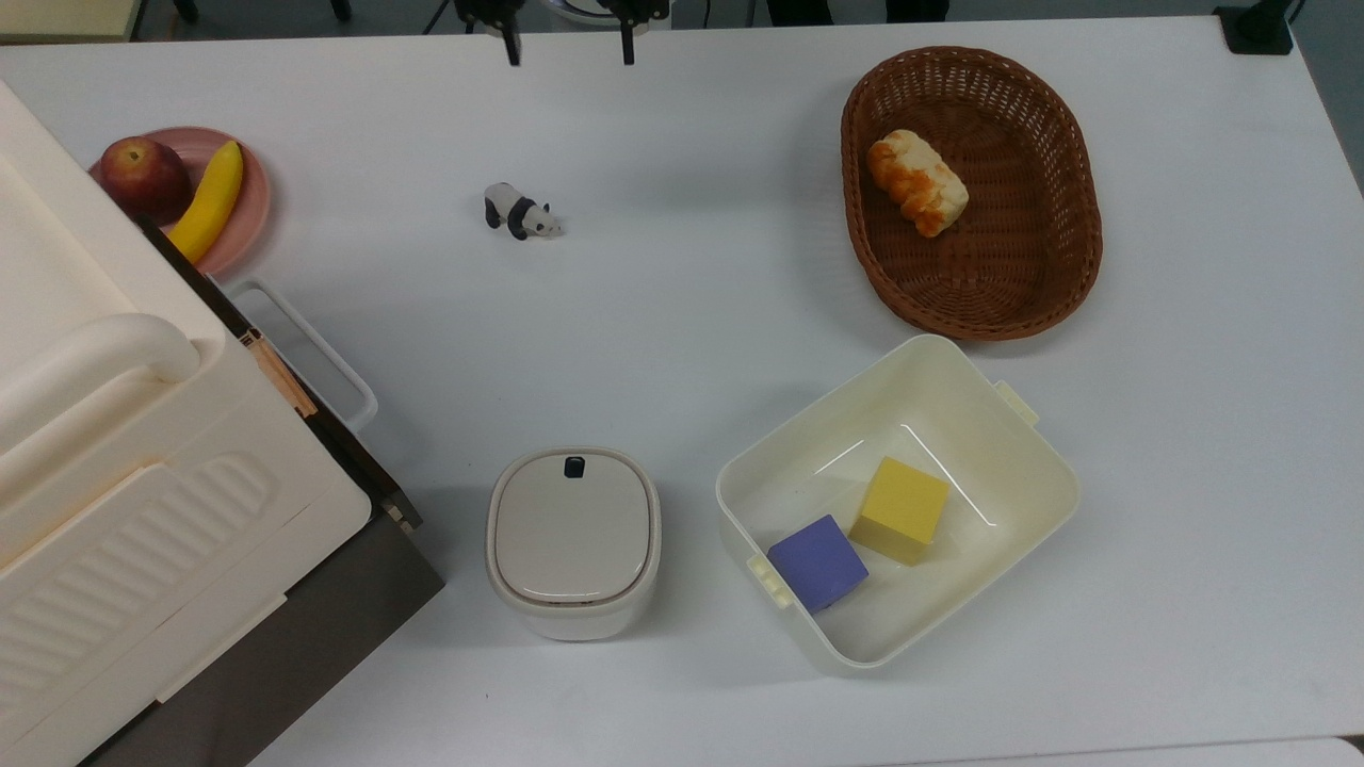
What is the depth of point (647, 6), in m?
0.632
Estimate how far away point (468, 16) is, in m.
0.637
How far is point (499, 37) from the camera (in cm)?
66.3
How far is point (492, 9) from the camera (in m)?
0.641
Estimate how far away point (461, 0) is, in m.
0.626
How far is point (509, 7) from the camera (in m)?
0.627
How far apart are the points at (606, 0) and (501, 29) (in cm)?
8.1
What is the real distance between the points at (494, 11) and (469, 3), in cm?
1.7
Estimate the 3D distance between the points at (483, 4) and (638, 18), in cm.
10.5
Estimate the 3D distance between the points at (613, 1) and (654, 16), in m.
0.031
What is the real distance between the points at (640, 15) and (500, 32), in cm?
9.9
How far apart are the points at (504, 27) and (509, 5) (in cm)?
3.0
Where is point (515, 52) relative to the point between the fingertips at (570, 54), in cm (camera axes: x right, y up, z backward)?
-3.8, -0.3, 1.4
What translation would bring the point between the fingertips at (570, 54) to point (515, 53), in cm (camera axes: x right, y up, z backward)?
-3.8, -0.4, 1.4
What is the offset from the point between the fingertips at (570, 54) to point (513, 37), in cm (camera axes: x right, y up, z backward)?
-3.8, 0.5, 2.0
